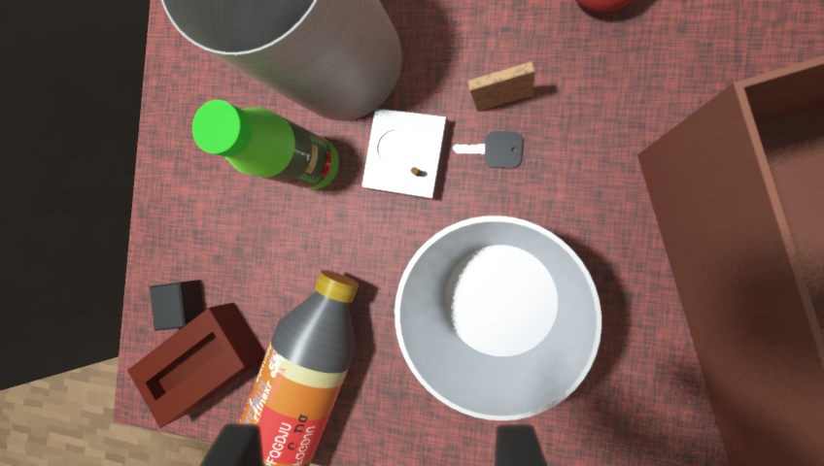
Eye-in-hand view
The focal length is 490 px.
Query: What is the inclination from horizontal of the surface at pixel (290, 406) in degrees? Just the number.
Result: 19
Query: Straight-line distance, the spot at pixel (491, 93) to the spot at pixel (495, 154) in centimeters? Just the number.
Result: 4.8
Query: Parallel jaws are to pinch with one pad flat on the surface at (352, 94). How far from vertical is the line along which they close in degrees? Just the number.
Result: 89
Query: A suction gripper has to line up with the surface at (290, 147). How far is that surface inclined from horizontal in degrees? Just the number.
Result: 90
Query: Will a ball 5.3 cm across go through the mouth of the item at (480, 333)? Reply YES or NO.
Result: YES
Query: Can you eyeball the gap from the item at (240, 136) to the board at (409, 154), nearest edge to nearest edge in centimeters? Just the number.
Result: 2.8
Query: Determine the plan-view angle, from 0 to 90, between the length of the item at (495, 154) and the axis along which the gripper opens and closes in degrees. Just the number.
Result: 5
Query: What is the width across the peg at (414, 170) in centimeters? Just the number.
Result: 0.6
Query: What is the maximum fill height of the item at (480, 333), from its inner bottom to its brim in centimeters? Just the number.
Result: 8.2
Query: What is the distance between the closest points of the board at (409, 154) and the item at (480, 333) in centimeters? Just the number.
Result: 4.3
